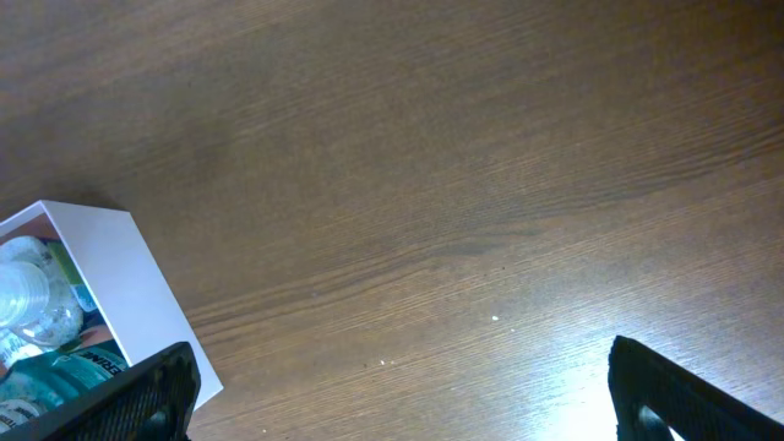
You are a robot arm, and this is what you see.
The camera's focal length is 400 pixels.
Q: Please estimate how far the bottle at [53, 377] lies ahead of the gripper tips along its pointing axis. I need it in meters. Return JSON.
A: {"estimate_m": 0.119}
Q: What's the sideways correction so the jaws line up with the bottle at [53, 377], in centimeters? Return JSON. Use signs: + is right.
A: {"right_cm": -22.2}
